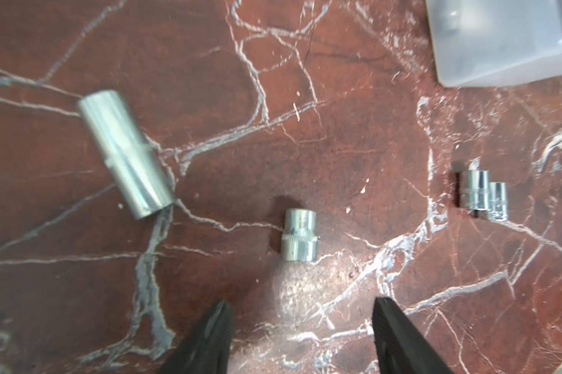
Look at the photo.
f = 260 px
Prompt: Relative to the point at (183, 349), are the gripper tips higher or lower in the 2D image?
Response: higher

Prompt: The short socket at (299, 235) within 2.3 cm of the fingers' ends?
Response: no

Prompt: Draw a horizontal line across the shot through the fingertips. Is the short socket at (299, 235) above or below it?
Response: above

